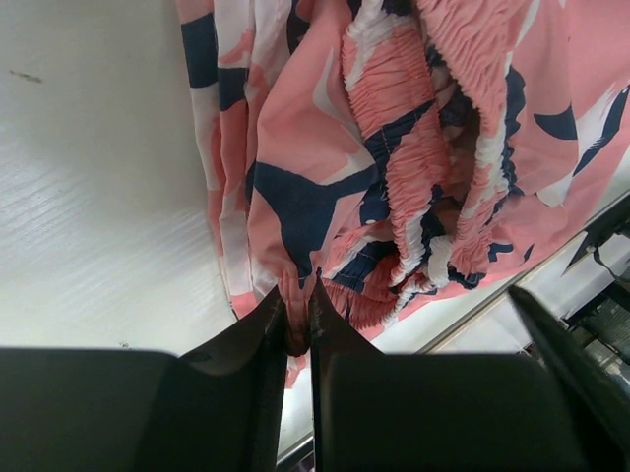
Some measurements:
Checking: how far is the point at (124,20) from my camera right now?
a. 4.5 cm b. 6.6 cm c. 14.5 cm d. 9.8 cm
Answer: d. 9.8 cm
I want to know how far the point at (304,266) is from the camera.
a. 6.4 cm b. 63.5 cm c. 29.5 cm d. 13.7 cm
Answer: d. 13.7 cm
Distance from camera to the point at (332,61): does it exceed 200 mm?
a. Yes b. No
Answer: b. No
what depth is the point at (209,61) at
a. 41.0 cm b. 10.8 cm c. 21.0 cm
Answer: b. 10.8 cm
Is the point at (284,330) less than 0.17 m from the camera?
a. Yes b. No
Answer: a. Yes
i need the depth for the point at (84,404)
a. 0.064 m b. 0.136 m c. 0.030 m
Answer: c. 0.030 m
